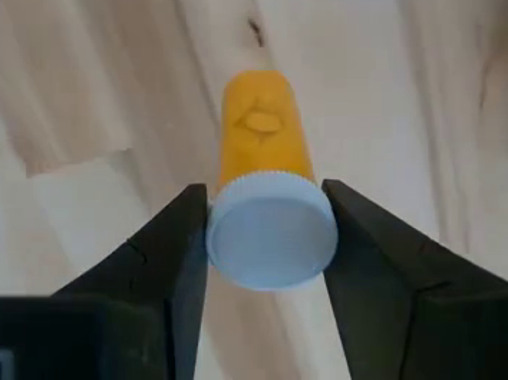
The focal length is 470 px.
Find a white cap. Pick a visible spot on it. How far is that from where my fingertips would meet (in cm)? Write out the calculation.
Where the fingertips would meet: at (261, 204), depth ≈ 10.9 cm
White cap: at (271, 231), depth ≈ 9.3 cm
Ahead = object depth - fingertip depth = 9.3 - 10.9 = -1.6 cm
Right of the fingertips ≈ 0.0 cm
Down from the fingertips ≈ 0.3 cm
Straight-line distance = √(ahead² + right² + down²) = √((-1.6)² + 0.0² + 0.3²) = 1.6 cm
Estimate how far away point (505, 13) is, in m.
0.176
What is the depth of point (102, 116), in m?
0.182
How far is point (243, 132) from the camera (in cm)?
11.9
